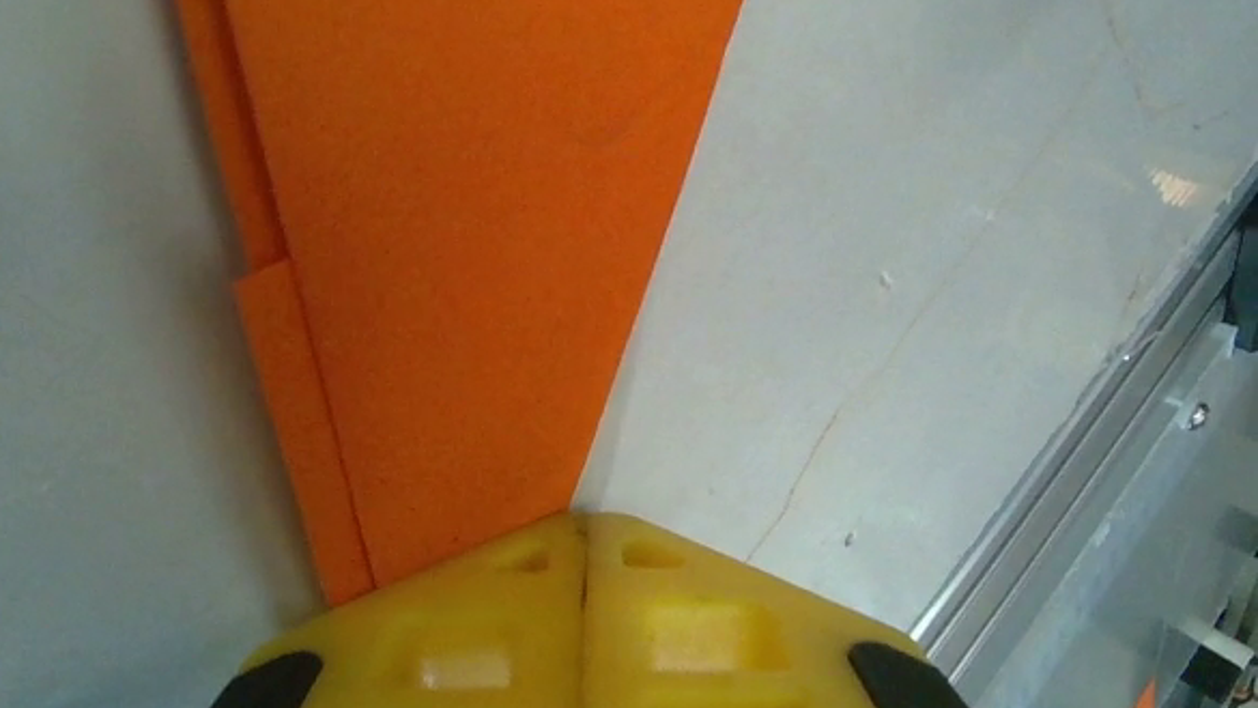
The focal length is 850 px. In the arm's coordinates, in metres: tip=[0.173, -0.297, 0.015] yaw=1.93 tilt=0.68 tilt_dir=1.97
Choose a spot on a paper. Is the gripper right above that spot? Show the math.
Paper: at (484, 117)
Going straight down, the gripper lands at: (578, 552)
Gap right in the image ≈ -0.009 m
Gap up in the image ≈ 0.052 m
Image right, in the arm's axes = (cos(yaw), sin(yaw)) = (cos(1.93), sin(1.93)) = (-0.352, 0.936)
Image up, in the arm's axes = (-sin(yaw), cos(yaw)) = (-0.936, -0.352)
Move = gap right × image right + gap up × image up = -0.009 × (-0.352, 0.936) + 0.052 × (-0.936, -0.352) = (-0.046, -0.027) m
Goal = tip + move = (0.173, -0.297) + (-0.046, -0.027) = (0.127, -0.324) m
Length of the move = √((-0.046)² + (-0.027)²) = 0.053 m
Lined up (within 0.02 m)? 0.053 ≥ 0.02, so no
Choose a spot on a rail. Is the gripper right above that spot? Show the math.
Rail: at (1087, 461)
Going straight down, the gripper lands at: (578, 552)
Gap right in the image ≈ 0.176 m
Gap up in the image ≈ -0.079 m, ignoring height (the point only appears above the landing spot because of the viewpoint)
Image right, in the arm's axes = (cos(yaw), sin(yaw)) = (cos(1.93), sin(1.93)) = (-0.352, 0.936)
Image up, in the arm's axes = (-sin(yaw), cos(yaw)) = (-0.936, -0.352)
Move = gap right × image right + gap up × image up = 0.176 × (-0.352, 0.936) + (-0.079) × (-0.936, -0.352) = (0.012, 0.193) m
Goal = tip + move = (0.173, -0.297) + (0.012, 0.193) = (0.185, -0.104) m
Length of the move = √(0.012² + 0.193²) = 0.193 m
Lined up (within 0.02 m)? 0.193 ≥ 0.02, so no
